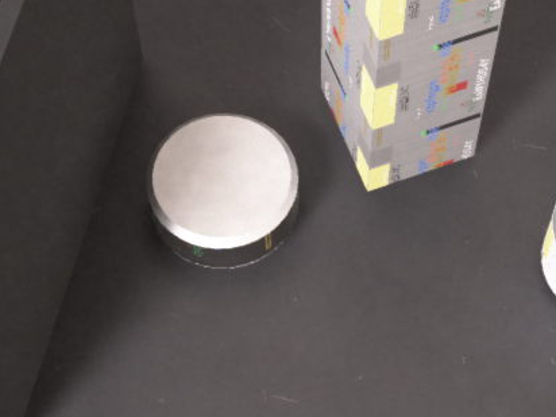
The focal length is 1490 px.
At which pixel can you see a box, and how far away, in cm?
[409,10], 70.3 cm

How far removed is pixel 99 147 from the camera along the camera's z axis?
0.841m

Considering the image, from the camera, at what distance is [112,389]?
807 mm

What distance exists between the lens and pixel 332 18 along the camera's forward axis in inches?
31.44

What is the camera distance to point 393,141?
81.4 cm

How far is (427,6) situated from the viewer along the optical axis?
70.5 cm

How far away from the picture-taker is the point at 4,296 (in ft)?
2.363

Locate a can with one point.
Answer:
(223, 190)

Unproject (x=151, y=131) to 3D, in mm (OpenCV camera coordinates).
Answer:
(-75, -46, 879)

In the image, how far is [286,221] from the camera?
0.825m

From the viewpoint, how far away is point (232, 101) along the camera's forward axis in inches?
34.92
